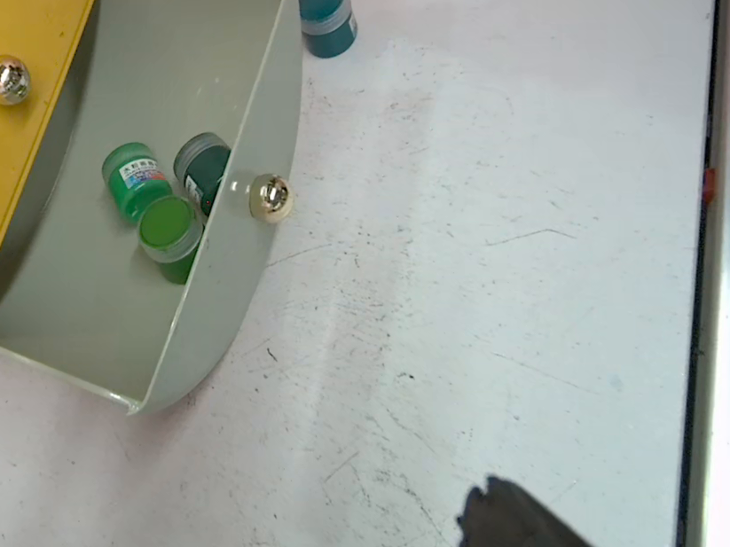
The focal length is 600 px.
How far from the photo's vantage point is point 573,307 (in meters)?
0.30

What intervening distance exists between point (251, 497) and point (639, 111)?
9.96 inches

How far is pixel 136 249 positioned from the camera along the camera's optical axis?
1.144ft

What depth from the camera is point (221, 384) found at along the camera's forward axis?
12.48 inches

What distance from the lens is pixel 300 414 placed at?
305mm

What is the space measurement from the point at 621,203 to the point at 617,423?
9.1 centimetres

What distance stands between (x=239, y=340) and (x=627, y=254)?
182 mm

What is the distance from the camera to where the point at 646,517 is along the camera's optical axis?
27.5cm

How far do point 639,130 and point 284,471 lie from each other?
225mm

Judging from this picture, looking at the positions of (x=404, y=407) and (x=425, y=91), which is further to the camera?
(x=425, y=91)

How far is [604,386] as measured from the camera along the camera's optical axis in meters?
0.29

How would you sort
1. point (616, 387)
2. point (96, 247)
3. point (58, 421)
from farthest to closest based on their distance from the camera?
point (96, 247)
point (58, 421)
point (616, 387)

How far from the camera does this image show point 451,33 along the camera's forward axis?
0.36 meters

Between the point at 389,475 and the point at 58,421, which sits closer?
the point at 389,475

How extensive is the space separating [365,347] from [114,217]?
0.577ft

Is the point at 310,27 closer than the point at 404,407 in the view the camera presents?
No

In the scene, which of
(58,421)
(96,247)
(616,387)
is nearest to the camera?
(616,387)

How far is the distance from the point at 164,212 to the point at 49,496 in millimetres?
161

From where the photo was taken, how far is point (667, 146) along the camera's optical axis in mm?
320

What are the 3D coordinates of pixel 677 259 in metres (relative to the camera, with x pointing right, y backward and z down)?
(0.123, -0.303, -0.009)

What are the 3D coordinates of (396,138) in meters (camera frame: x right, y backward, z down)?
(0.015, -0.346, -0.071)

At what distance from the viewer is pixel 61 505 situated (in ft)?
1.01

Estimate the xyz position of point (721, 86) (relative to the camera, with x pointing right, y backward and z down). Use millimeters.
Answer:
(156, -325, -84)
